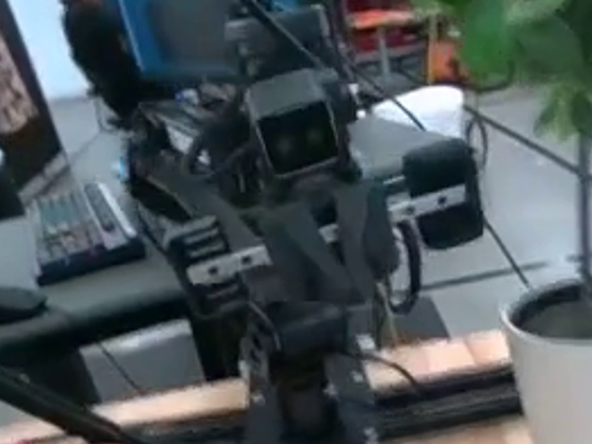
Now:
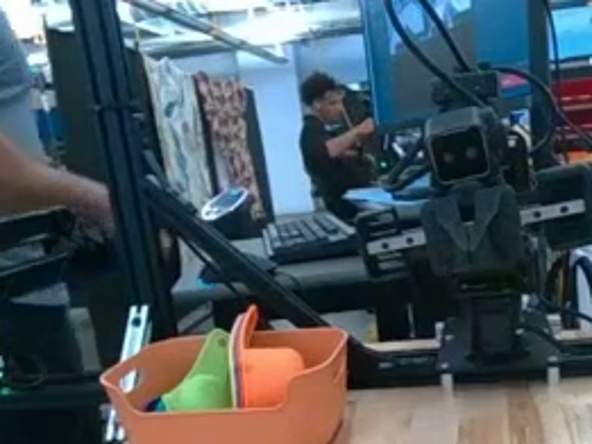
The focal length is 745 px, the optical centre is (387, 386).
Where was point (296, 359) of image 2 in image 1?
out of view
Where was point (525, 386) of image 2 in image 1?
out of view
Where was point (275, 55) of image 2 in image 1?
out of view
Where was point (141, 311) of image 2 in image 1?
out of view
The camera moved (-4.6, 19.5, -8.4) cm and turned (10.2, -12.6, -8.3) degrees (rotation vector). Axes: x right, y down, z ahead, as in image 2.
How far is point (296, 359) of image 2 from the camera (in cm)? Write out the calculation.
Match in image 1: out of view, so can't triangulate
Depth by eye ≈ 65.4 cm
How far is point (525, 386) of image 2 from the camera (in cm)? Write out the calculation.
Match in image 1: out of view, so can't triangulate
Depth by eye ≈ 73.8 cm
